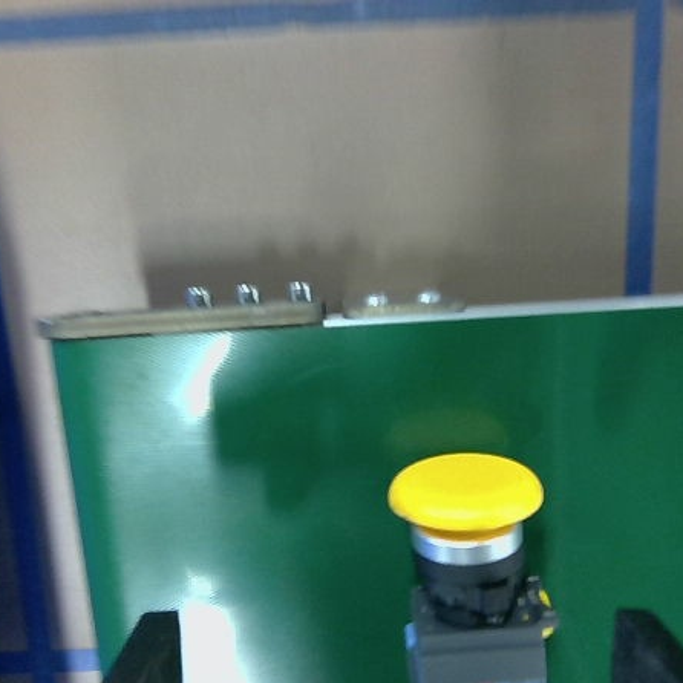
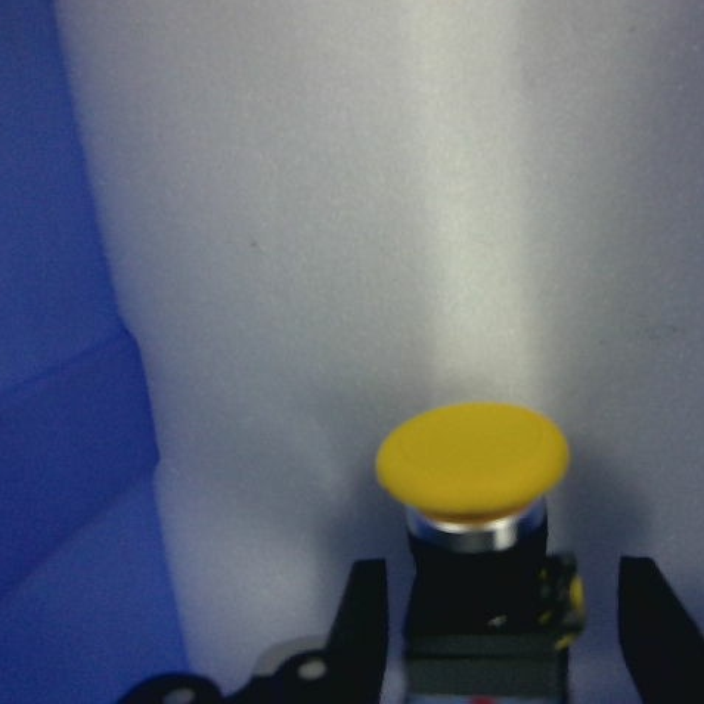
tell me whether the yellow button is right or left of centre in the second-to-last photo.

right

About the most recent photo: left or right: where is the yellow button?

right

